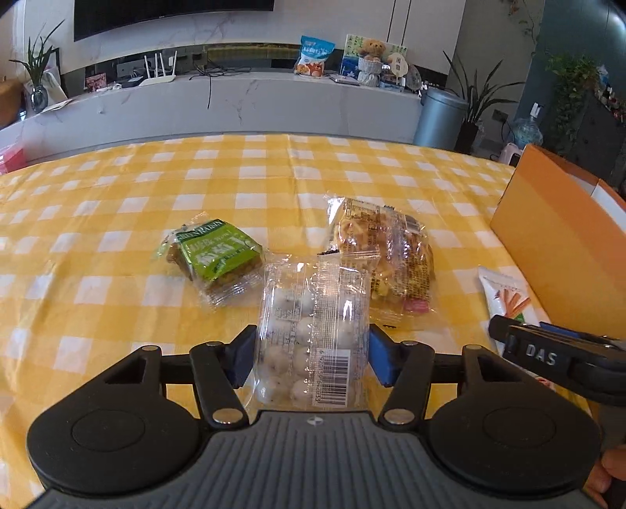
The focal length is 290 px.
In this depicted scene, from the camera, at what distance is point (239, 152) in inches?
13.73

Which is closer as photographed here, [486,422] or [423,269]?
[486,422]

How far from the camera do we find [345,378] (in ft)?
0.397

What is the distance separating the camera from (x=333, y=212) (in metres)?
0.237

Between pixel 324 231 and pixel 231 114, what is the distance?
1.377 meters

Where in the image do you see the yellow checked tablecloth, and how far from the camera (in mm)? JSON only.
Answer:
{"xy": [117, 219], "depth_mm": 234}

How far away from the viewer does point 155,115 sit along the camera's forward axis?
48.45 inches

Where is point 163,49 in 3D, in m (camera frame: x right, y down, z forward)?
(-0.862, -1.210, 1.162)

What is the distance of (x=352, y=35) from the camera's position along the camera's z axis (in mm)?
1300

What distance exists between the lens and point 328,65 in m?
1.440

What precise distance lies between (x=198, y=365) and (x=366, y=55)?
1783 mm

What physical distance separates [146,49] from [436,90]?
1670 mm

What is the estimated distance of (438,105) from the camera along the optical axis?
4.185 feet

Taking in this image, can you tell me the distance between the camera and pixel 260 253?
19.3 cm

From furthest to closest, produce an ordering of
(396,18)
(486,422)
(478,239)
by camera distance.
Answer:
(396,18) → (478,239) → (486,422)

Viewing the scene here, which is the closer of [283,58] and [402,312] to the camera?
[402,312]

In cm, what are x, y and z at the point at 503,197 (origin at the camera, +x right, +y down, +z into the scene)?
(21.3, -7.4, 27.8)

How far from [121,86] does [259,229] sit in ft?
5.466
